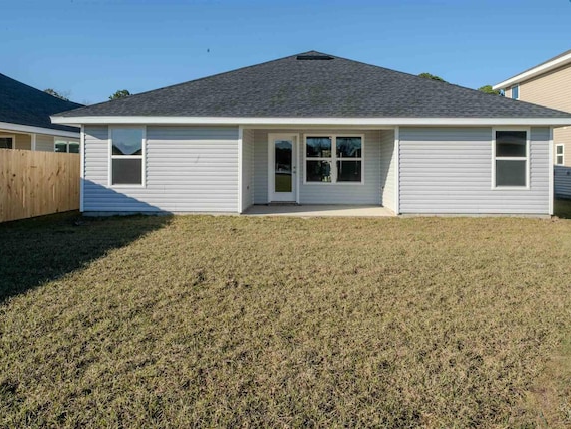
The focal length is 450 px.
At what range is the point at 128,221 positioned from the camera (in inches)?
407

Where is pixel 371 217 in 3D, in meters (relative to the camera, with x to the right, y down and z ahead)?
(2.12, 0.07, 10.94)

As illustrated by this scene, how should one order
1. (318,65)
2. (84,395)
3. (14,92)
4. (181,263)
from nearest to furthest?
1. (84,395)
2. (181,263)
3. (318,65)
4. (14,92)

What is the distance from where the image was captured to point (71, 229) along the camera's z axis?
30.3ft

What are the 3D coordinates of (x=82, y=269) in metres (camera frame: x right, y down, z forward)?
(-2.62, 0.71, 5.84)

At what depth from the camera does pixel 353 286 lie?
510cm

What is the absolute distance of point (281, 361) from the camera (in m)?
3.28

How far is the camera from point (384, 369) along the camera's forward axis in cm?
315

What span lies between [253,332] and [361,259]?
9.69ft

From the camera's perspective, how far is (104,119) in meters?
10.8

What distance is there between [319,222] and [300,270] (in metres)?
4.38

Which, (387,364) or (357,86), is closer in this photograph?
(387,364)

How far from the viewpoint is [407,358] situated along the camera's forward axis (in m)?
3.31

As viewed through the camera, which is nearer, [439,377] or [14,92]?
[439,377]

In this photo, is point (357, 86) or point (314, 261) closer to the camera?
point (314, 261)

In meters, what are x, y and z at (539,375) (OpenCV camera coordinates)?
(1.75, 1.11, 3.04)

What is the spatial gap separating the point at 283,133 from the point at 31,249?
846 centimetres

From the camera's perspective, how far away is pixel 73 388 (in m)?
2.89

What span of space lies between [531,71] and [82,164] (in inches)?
683

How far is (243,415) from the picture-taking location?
2.62 m

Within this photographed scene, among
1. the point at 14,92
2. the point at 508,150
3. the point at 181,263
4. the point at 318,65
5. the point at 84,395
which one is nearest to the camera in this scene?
the point at 84,395

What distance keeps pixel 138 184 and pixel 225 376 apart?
29.8 ft

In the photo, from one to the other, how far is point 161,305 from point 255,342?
1.33 m
